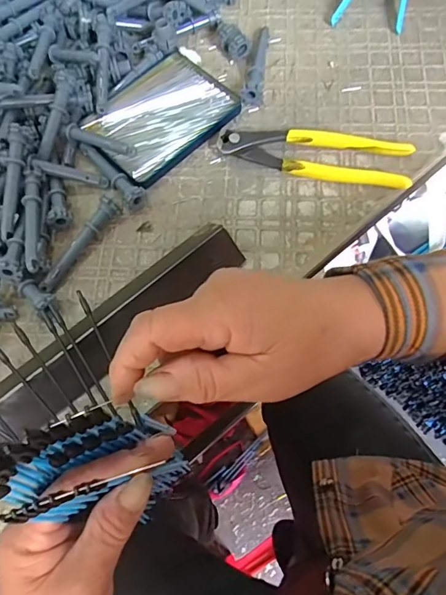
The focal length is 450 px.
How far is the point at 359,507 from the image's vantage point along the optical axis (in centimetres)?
40.6

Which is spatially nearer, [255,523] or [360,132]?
[360,132]

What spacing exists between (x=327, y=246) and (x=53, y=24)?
351 mm

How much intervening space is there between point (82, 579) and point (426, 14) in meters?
0.55

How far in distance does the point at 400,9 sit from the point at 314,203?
0.23 meters

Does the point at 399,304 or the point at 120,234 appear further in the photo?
the point at 120,234

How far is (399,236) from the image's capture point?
0.84 meters

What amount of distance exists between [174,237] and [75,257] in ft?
0.28

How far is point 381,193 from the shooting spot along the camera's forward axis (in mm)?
382

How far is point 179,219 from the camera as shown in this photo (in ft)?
1.27

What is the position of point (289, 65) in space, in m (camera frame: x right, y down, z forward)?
(0.065, -0.229, 0.444)

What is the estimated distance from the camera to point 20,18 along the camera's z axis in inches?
17.36

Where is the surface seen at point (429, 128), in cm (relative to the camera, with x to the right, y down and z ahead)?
(18.5, -15.2, 40.5)

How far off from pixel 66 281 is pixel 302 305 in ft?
0.79

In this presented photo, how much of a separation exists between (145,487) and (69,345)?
132 millimetres

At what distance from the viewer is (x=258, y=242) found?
1.231 feet

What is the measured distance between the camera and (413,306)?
0.716 ft

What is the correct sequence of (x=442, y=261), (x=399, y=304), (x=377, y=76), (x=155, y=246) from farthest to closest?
(x=377, y=76) → (x=155, y=246) → (x=442, y=261) → (x=399, y=304)

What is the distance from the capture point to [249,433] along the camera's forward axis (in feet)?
3.43

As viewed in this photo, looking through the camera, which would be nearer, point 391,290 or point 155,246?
point 391,290

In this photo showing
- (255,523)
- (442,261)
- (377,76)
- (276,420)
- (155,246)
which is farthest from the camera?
(255,523)

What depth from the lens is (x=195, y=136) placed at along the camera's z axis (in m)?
0.41

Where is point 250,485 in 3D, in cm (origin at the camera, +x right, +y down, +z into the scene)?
(6.1, 42.0, 100.8)
